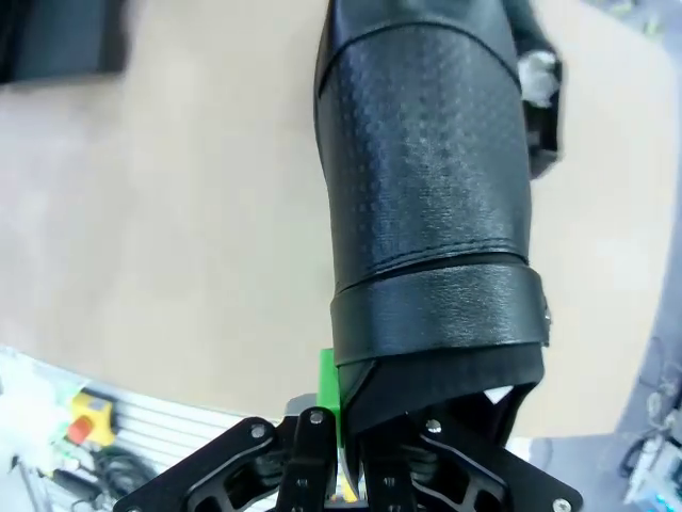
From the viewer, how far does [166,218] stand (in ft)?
1.29

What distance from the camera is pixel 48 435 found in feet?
1.64

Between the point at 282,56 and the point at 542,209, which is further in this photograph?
the point at 542,209

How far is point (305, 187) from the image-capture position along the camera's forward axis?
0.39m

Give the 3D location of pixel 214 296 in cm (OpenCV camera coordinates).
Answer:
(-13.6, 3.6, 40.8)

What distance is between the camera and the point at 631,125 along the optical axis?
0.38 meters

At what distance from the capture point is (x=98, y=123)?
37.0cm

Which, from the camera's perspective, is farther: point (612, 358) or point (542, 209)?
point (612, 358)

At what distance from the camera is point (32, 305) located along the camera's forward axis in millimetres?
405

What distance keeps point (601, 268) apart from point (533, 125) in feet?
0.75

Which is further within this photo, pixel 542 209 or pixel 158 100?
pixel 542 209

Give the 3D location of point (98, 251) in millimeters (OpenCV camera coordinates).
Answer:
(-284, -14, 396)

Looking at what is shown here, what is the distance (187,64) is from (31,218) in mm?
282

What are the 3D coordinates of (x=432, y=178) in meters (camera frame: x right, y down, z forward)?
(0.024, -0.022, 0.097)

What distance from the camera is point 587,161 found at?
1.281ft

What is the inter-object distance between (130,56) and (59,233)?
23.0 centimetres

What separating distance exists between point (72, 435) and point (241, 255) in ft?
1.49

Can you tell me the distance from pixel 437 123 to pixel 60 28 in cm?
43.1

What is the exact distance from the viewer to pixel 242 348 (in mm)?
418

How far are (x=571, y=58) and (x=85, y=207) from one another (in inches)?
24.15

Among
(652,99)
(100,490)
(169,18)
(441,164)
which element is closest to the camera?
(441,164)

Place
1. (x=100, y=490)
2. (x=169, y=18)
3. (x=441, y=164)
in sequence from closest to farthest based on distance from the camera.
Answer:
(x=441, y=164) < (x=169, y=18) < (x=100, y=490)

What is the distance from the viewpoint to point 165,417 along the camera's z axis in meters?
0.58
